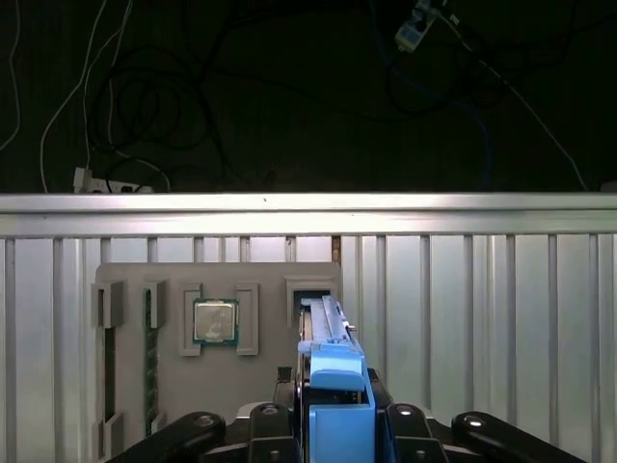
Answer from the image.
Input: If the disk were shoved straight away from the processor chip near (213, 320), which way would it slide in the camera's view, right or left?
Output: right
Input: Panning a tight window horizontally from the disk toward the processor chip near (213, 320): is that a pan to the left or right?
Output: left
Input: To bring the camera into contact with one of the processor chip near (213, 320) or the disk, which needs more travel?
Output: the processor chip
